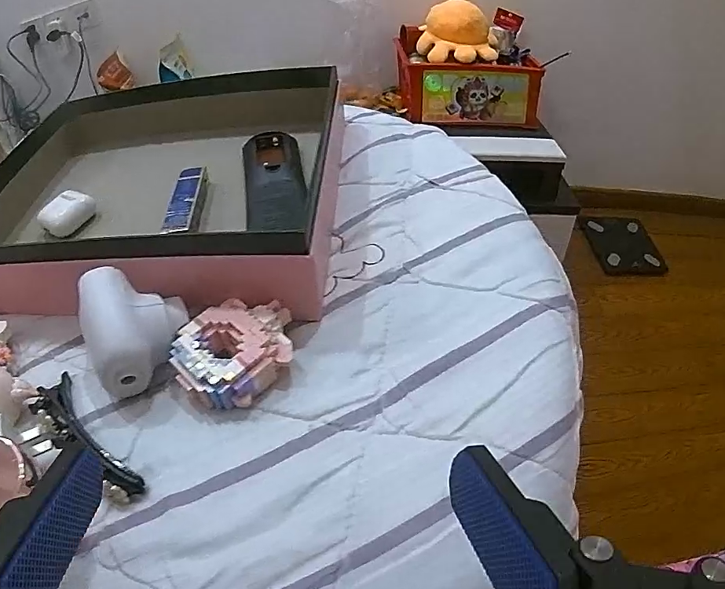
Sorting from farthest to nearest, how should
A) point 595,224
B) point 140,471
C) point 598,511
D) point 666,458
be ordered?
1. point 595,224
2. point 666,458
3. point 598,511
4. point 140,471

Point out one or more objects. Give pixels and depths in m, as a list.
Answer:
- white earbud case [67,213]: 0.313 m
- shallow pink box [7,289]: 0.253 m

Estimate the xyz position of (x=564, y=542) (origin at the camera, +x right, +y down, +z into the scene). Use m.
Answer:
(0.039, 0.044, 0.075)

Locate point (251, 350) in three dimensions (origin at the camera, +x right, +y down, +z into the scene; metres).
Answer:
(-0.051, 0.026, 0.220)

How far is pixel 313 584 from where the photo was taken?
163mm

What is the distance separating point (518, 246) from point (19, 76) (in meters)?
1.450

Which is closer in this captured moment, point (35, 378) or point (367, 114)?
point (35, 378)

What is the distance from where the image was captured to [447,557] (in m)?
0.170

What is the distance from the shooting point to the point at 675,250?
4.616 ft

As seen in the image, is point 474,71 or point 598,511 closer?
point 598,511

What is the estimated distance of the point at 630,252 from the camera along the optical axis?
4.478ft

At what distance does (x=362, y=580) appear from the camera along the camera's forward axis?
0.540 ft

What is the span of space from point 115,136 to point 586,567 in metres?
0.495

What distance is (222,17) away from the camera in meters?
1.053

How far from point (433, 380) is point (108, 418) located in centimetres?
16.6

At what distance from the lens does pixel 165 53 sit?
0.994 metres

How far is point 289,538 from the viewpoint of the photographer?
17.7 centimetres

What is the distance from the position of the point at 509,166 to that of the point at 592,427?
0.604 m
